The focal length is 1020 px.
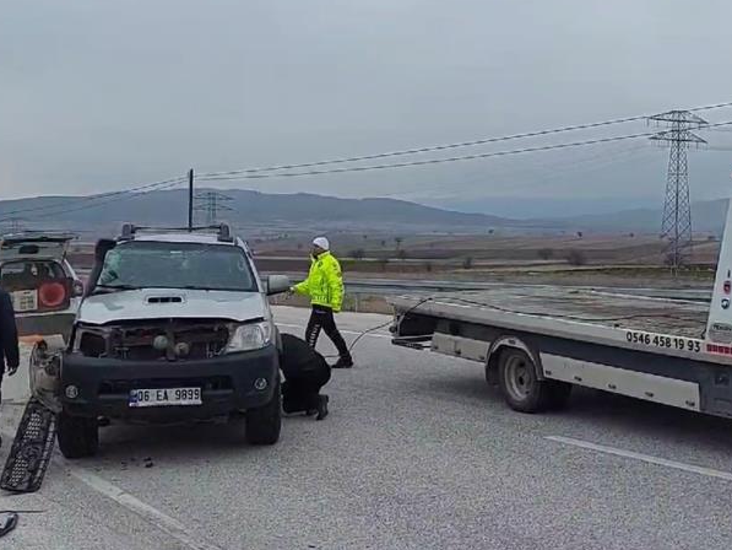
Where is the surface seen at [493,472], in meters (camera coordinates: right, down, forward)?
(0.93, 1.43, 7.46)

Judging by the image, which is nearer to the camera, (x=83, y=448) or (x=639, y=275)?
(x=83, y=448)

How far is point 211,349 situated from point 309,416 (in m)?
2.00

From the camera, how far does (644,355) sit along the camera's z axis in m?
8.29

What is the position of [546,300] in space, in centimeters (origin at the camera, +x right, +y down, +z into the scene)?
(195, 27, 1108)

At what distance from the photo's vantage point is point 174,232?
420 inches

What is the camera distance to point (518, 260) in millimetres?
74594

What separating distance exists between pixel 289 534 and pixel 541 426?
3.65 meters

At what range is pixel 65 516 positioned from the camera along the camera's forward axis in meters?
6.60

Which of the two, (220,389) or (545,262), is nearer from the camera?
(220,389)

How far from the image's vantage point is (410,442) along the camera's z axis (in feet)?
28.0

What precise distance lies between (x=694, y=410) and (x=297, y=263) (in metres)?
57.5

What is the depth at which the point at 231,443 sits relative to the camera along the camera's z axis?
871cm

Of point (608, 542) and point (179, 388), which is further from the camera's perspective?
point (179, 388)

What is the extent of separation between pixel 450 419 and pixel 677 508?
3299mm

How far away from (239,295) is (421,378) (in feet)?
11.9

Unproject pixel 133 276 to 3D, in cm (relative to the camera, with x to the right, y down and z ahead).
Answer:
(-212, 2, 936)

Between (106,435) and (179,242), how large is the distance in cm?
195

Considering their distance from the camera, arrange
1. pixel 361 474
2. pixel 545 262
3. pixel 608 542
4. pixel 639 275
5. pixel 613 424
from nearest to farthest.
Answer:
pixel 608 542 < pixel 361 474 < pixel 613 424 < pixel 639 275 < pixel 545 262

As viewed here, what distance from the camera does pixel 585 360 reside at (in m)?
8.90

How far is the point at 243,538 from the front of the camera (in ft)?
19.7

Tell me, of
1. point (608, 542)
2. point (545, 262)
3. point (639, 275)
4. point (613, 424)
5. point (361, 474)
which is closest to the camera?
point (608, 542)

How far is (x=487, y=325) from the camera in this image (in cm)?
1011
